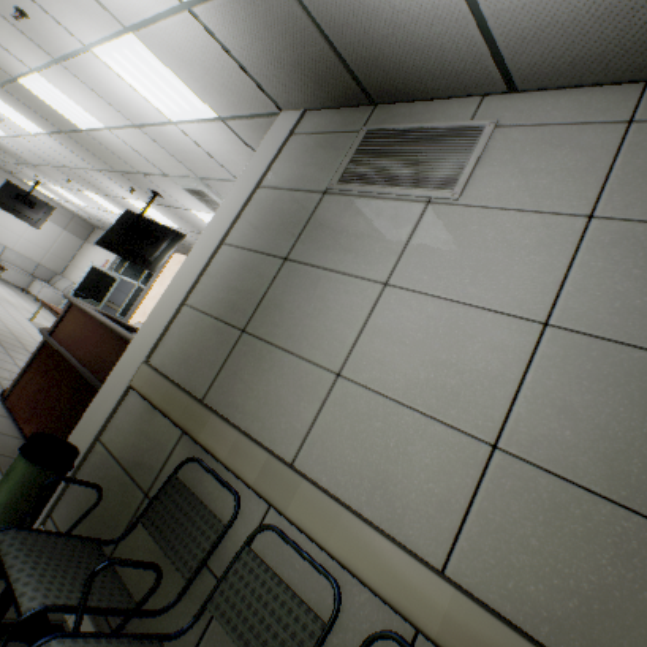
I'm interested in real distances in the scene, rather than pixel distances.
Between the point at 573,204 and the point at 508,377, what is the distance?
2.55 ft

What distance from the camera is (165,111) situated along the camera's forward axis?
16.9 ft

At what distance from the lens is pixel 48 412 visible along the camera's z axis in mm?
4752

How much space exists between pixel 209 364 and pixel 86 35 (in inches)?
136

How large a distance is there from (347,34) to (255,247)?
1.39 metres

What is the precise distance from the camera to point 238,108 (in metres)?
4.23

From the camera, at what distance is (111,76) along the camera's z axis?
502cm

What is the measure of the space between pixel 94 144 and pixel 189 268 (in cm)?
567

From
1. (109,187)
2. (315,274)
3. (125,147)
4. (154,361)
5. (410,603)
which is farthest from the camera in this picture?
(109,187)

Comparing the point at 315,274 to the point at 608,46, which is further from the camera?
the point at 315,274

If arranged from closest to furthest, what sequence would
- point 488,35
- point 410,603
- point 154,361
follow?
point 410,603 < point 488,35 < point 154,361

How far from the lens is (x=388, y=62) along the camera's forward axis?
271 cm

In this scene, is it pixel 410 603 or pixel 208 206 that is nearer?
pixel 410 603

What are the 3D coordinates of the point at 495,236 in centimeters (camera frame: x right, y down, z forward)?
(76, -39, 214)

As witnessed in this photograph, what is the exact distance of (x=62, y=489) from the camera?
3.30m

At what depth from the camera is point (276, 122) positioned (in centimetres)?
386

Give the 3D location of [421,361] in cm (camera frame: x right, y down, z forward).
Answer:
(42, 15, 211)

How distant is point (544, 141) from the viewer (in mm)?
2200

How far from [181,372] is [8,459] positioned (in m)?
2.04

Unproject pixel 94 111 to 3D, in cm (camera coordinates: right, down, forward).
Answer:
(-287, -270, 640)

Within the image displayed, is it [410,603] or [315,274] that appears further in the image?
[315,274]

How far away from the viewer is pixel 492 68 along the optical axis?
236cm

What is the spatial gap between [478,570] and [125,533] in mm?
1717
